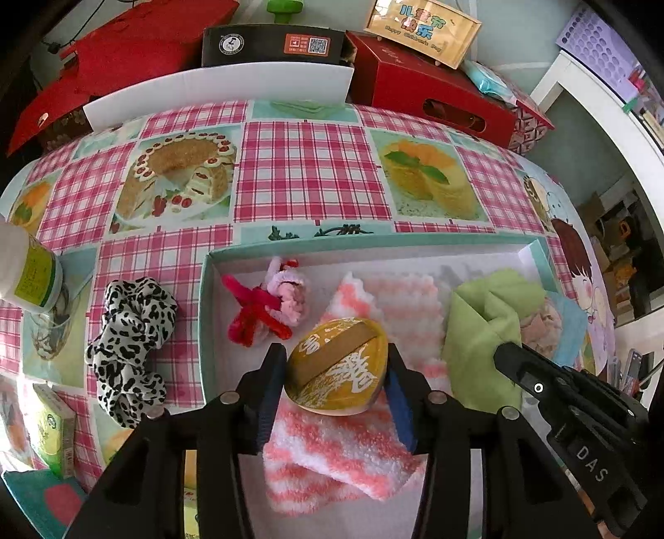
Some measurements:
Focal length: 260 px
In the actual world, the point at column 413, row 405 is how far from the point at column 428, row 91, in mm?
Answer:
The segment joining the point at column 413, row 405 and the point at column 428, row 91 has a length of 439 mm.
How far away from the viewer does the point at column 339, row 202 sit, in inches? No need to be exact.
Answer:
Seen from the camera, the point at column 339, row 202 lies at a depth of 8 in.
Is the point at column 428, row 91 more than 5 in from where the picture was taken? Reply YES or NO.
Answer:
YES
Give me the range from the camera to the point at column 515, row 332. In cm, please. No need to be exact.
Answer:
The distance between the lens and the point at column 515, row 332 is 12 cm.
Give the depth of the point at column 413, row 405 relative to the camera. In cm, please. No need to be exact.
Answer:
The point at column 413, row 405 is at a depth of 7 cm.
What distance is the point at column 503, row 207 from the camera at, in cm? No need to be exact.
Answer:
The distance from the camera to the point at column 503, row 207 is 24 cm.
